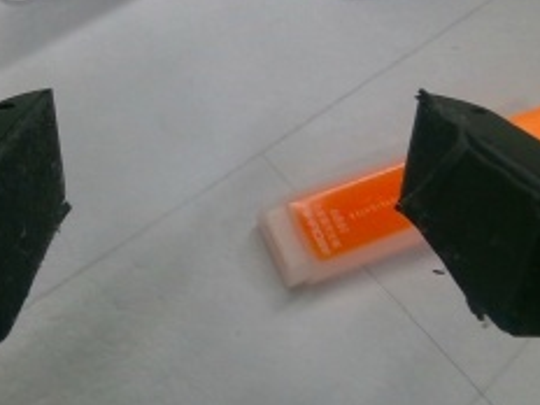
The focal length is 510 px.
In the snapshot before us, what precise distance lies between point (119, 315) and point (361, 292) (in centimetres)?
7.0

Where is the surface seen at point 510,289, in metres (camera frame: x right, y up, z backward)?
(0.037, -0.013, -0.085)

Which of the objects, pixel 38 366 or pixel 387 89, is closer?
pixel 38 366

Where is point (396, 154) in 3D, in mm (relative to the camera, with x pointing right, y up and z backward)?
(42, 16, -177)

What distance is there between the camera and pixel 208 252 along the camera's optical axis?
0.150 m

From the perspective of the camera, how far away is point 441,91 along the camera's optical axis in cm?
19.3

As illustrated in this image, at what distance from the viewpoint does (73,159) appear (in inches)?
6.08

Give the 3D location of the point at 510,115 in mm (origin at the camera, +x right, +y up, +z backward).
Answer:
(86, 32, -194)

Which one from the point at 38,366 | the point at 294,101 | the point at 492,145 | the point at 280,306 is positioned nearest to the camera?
the point at 492,145

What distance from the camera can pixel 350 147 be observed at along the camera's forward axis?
17.5 cm

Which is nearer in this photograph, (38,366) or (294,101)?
(38,366)

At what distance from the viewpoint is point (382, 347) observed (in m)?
0.149

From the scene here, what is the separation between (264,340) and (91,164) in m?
0.075

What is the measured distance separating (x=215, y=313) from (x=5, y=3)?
13.9cm

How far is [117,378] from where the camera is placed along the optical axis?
0.131 m

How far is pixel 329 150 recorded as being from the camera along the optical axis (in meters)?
0.173

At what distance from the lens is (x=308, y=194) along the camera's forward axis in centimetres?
14.7

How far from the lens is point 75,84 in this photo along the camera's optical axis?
0.166 meters

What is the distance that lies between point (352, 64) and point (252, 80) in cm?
3.9

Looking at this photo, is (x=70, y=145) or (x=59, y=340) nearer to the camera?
(x=59, y=340)

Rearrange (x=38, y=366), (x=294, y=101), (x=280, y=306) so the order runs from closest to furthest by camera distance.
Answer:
(x=38, y=366), (x=280, y=306), (x=294, y=101)

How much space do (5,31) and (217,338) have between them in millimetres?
132
